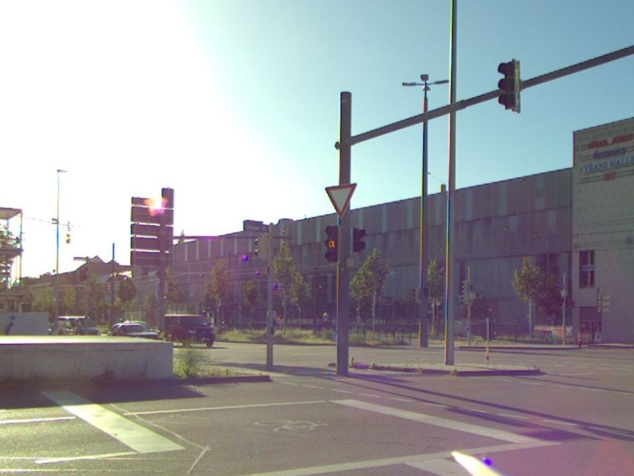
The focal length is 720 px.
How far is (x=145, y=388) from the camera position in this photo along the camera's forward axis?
11.7 m

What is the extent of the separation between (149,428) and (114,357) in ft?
17.0

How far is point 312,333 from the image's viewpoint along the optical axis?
4696cm

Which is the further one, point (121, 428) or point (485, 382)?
point (485, 382)

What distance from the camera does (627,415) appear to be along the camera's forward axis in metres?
10.0

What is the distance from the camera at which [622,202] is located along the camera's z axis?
231ft

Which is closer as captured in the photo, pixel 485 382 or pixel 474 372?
pixel 485 382

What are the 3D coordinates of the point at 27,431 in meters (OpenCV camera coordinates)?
(-3.22, 2.06, 7.76)

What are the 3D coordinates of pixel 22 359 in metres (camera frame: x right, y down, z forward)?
(-5.06, 1.98, 12.08)

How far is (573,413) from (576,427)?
1384mm

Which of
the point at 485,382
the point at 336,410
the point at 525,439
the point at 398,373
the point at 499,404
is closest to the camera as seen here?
the point at 525,439

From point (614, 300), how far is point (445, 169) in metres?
56.6

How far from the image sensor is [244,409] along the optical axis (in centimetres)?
964

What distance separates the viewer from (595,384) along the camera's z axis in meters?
14.4

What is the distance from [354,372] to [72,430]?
8.38m

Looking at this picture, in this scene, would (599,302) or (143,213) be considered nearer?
(143,213)

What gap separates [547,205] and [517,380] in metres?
66.3

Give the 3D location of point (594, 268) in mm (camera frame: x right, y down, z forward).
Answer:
(27718, 3022, 72086)

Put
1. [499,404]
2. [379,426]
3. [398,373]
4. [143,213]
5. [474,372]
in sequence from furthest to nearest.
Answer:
[143,213]
[474,372]
[398,373]
[499,404]
[379,426]

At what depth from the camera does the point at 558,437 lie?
810 centimetres

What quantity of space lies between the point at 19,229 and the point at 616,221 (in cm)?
5413

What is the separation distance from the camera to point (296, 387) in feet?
39.7

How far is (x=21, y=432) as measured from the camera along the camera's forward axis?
7.91 m
